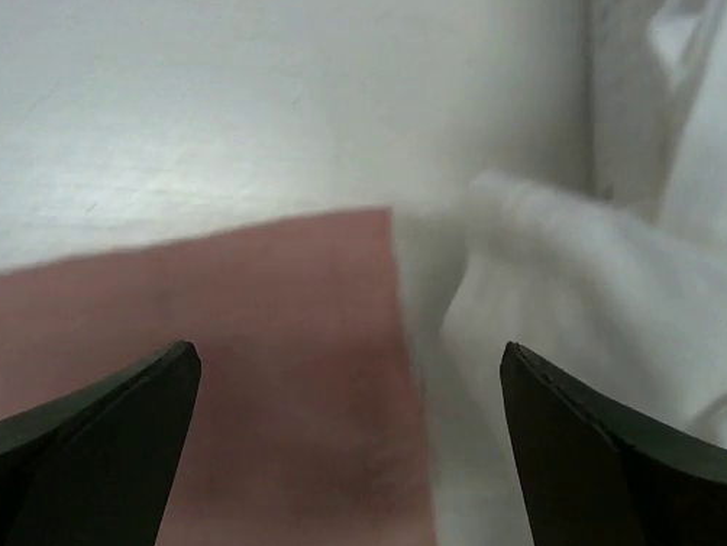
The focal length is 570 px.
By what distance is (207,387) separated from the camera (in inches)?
8.54

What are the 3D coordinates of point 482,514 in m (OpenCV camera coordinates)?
(0.054, 0.109, 0.251)

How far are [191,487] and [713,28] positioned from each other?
0.720ft

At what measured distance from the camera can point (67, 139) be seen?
0.663 ft

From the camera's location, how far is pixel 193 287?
21.5 centimetres

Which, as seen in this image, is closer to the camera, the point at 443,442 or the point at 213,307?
the point at 213,307

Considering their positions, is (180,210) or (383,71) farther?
(383,71)

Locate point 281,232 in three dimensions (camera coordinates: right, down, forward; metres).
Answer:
(-0.032, -0.016, 0.223)

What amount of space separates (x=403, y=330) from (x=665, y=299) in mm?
121

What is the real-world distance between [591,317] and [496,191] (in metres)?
0.044

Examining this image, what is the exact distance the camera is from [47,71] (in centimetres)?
20.0

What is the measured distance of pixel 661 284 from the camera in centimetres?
13.2

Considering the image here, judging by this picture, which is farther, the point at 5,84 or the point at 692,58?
the point at 5,84

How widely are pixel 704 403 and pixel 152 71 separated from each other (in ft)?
0.668

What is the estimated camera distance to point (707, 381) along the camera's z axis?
12.5 cm

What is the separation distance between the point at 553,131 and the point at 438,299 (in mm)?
93

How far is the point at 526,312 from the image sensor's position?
0.510 feet

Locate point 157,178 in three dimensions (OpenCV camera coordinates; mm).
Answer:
(-76, -35, 210)

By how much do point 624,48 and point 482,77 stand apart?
5.6 cm

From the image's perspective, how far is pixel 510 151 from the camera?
0.250 m

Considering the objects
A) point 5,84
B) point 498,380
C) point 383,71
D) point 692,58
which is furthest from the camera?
point 383,71

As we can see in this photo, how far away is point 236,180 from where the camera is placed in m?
0.218

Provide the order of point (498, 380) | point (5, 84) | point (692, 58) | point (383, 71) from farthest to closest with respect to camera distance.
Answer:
point (383, 71) > point (5, 84) > point (498, 380) > point (692, 58)
